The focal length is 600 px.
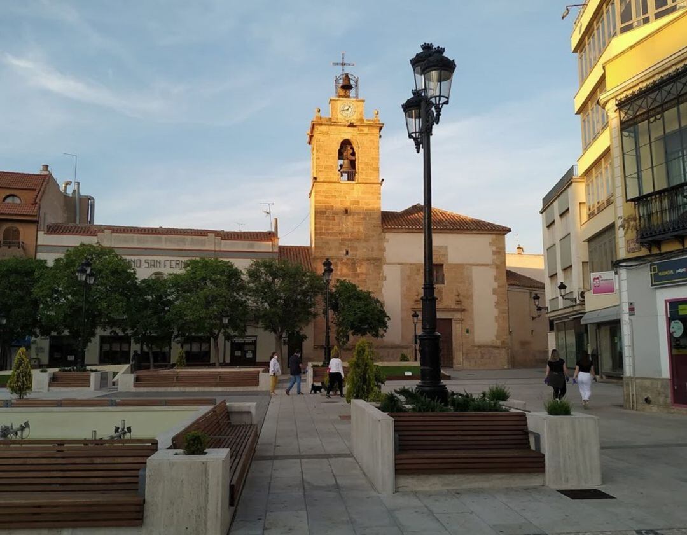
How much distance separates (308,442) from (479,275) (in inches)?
1428

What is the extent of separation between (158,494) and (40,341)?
39463 millimetres

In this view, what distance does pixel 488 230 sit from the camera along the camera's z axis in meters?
45.4

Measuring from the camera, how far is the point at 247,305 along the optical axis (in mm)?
38281

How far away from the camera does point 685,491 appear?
6719mm

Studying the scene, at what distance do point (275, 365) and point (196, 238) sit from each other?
77.1 feet

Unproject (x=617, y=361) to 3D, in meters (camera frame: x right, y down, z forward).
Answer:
(11.81, 4.03, 25.80)

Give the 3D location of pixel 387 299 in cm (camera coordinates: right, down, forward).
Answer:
(318, 233, 4303)

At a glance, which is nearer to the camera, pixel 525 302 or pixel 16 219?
pixel 16 219

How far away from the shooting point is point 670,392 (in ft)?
45.2

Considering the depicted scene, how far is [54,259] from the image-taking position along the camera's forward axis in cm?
3994

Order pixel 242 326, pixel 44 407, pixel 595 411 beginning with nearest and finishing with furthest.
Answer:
1. pixel 44 407
2. pixel 595 411
3. pixel 242 326

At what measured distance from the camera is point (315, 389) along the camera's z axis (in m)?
21.1

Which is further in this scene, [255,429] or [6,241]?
[6,241]

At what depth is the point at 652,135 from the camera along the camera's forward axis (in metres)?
14.6

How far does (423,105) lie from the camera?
9.05 m

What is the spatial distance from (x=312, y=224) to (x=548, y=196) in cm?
1733

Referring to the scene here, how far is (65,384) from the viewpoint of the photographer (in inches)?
919

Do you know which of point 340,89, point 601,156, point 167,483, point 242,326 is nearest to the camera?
point 167,483

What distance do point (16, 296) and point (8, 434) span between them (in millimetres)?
33492

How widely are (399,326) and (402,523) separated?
37481 mm

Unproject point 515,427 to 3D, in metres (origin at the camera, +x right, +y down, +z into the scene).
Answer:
(2.07, 1.93, 7.20)
